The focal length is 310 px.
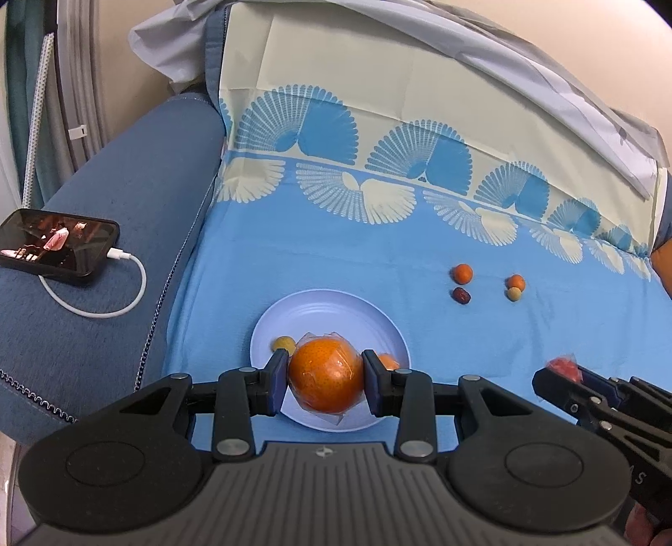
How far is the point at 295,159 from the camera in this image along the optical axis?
0.637 m

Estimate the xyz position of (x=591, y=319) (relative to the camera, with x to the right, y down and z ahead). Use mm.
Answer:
(615, 90, 529)

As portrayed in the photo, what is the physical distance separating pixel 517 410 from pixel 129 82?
3.484 feet

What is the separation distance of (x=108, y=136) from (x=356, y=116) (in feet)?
2.595

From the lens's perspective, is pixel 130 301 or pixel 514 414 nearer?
pixel 514 414

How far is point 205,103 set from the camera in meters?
0.548

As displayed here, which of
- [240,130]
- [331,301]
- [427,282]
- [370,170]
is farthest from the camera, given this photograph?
[370,170]

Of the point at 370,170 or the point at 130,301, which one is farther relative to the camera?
the point at 370,170

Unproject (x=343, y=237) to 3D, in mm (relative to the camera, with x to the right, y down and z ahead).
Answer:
(30, -77, 559)

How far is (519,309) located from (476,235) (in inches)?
8.17

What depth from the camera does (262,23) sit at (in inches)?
18.34

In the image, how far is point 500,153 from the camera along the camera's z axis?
0.654 m

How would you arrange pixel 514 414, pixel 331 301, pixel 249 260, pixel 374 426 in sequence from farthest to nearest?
pixel 249 260 → pixel 331 301 → pixel 374 426 → pixel 514 414

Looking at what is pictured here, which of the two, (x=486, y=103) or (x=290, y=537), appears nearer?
(x=290, y=537)

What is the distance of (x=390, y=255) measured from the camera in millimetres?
550

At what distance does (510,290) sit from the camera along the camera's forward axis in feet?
1.728

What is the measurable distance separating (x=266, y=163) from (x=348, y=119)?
0.200m

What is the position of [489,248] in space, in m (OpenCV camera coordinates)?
(0.358, -0.071, 0.621)

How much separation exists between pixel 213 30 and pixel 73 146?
1.441 ft

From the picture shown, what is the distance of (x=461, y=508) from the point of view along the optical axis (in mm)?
41

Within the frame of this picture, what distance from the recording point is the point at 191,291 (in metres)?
0.402

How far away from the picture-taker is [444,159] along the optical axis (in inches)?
26.26

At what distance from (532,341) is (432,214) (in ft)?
1.139
